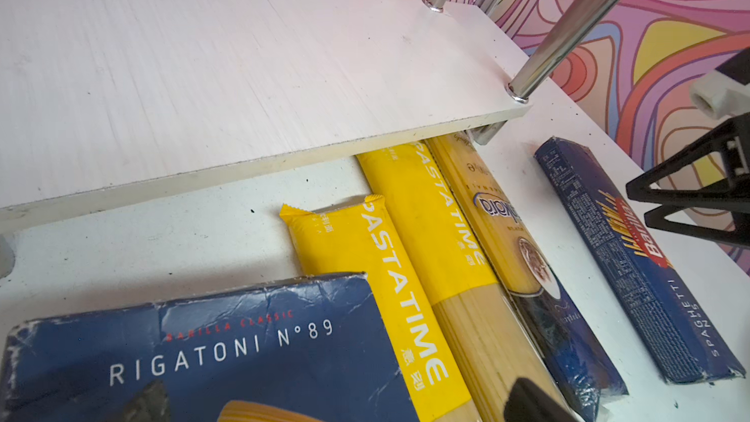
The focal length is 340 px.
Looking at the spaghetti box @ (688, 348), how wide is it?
About 6.2 centimetres
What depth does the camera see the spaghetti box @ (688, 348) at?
About 30.6 centimetres
